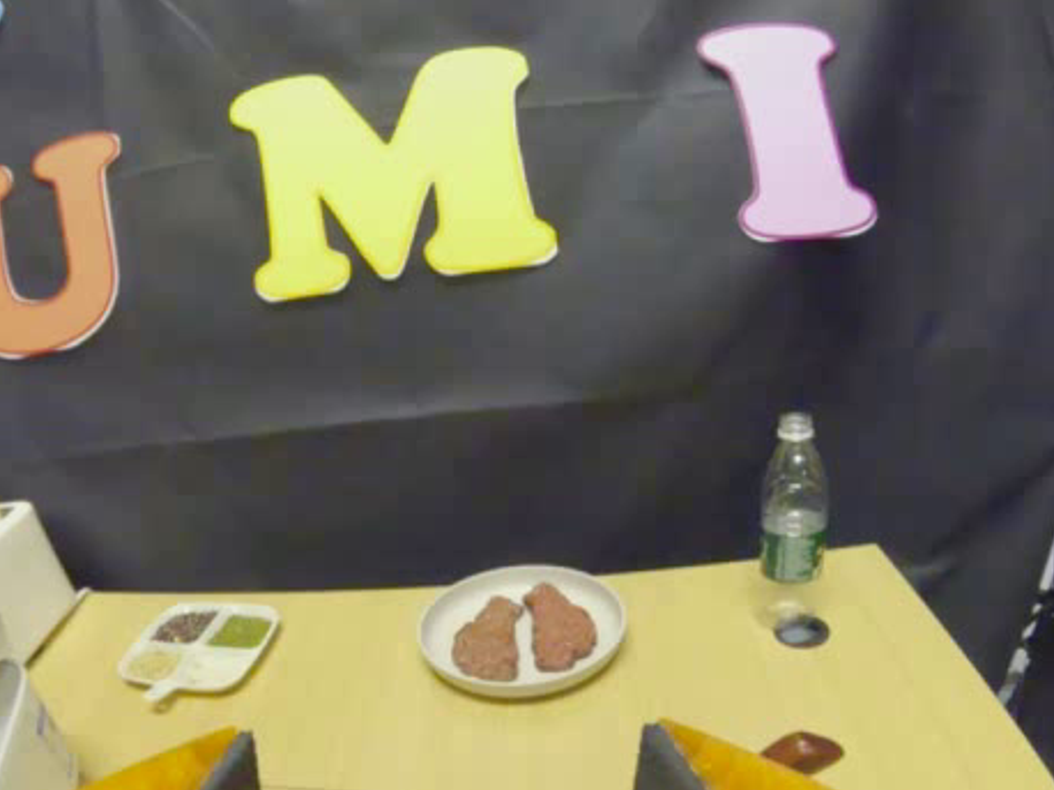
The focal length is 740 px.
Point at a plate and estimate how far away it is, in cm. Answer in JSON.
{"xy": [512, 581], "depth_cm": 79.0}
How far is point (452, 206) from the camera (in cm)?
82.8
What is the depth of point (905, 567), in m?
0.876
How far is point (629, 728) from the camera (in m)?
0.559
